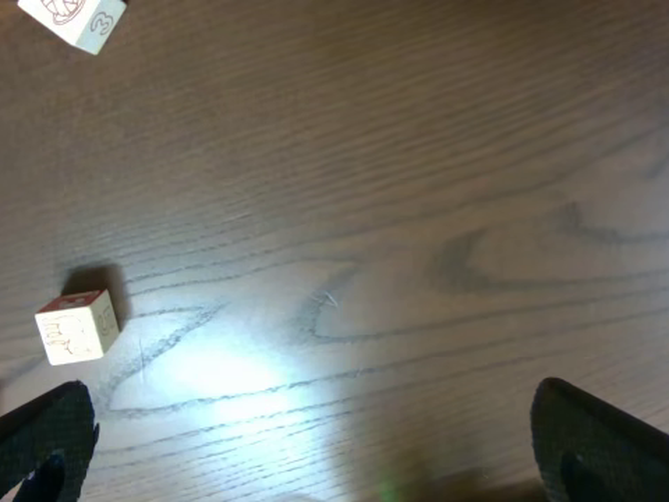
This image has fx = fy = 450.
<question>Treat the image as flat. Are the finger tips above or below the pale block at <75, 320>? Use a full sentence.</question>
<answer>The finger tips appear below the pale block at <75, 320> in the image.</answer>
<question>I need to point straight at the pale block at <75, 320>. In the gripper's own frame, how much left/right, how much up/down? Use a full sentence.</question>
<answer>In the gripper's frame, pointing the fingers straight at the pale block at <75, 320> calls for a shift of 121 mm left and 61 mm down.</answer>
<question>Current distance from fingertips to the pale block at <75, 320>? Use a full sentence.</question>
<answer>The pale block at <75, 320> sits 186 mm from the gripper's fingertips.</answer>
